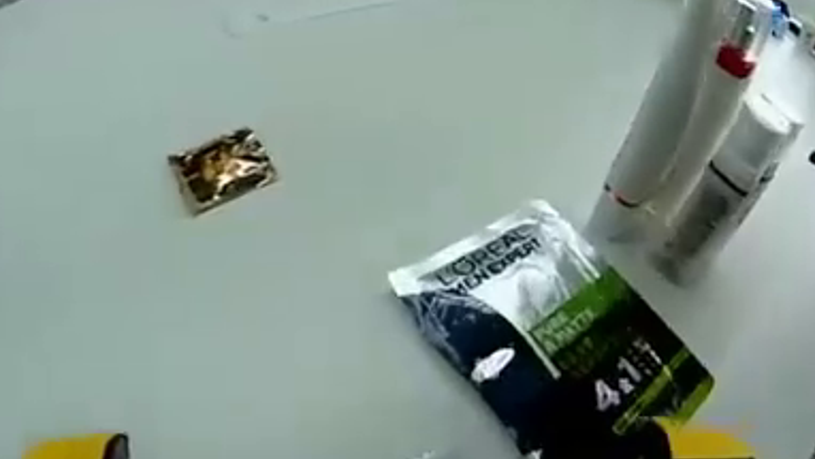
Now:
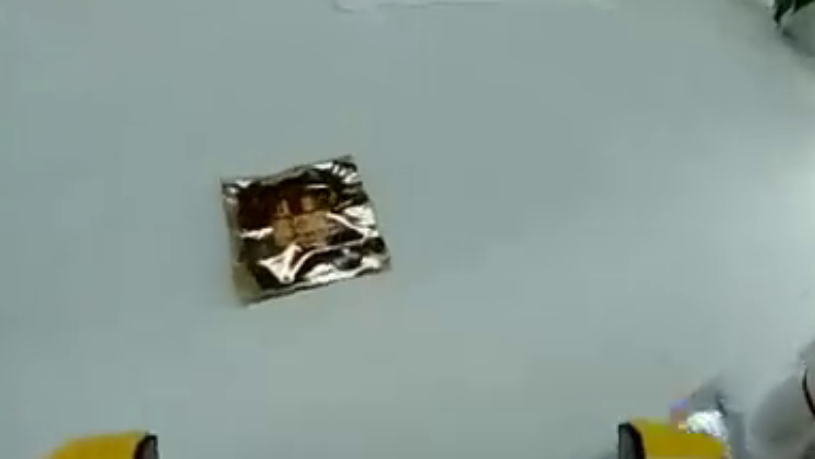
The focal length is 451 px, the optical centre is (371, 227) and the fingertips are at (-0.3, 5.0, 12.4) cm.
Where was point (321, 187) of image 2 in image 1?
[230, 145]
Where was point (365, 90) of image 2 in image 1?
[255, 86]
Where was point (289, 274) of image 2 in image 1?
[216, 194]
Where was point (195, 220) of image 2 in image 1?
[151, 180]
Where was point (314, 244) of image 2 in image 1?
[229, 175]
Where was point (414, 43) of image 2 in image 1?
[290, 49]
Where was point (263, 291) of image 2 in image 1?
[203, 205]
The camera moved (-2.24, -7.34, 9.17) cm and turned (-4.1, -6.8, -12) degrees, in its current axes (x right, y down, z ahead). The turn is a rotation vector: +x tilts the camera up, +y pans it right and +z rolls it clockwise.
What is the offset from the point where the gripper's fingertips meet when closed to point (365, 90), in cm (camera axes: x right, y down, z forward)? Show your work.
Match in image 1: (255, 86)
Lens distortion: too large to triangulate
Estimated depth ~ 25.2 cm
Right of the camera ~ -0.3 cm
Down from the camera ~ -7.9 cm
Offset = (right, down, depth) - fingertips = (-0.3, -7.9, 25.2) - (-0.3, 5.0, 12.4) = (0.0, -12.9, 12.8) cm
Between the fingers? no
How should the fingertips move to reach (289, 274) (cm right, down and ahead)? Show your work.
Match in image 1: (216, 194)
Lens distortion: small
Without the rotation = (216, 194) rotated by (4.1, 6.8, 12) degrees = (285, 138)
Shift in y = 138 - 274 = -136 px
Pixels from centre = 138 - 227 = -89 px
Depth = (focal length * move down - pixels from centre * move ahead) / shift = (451 * (-7.34) - (-89) * 9.17) / (-136) = (-3310.34 - (-816.13)) / (-136) = -2494.21 / (-136) = 18.3 cm
Right of the camera = (x - centre x) * depth / focal length = (289 - 371) * 18.3 / 451 = -3.3 cm
Down from the camera = (y - centre y) * depth / focal length = (274 - 227) * 18.3 / 451 = 1.9 cm
Offset = (right, down, depth) - fingertips = (-3.3, 1.9, 18.3) - (-0.3, 5.0, 12.4) = (-3.0, -3.1, 5.9) cm
Between the fingers? no
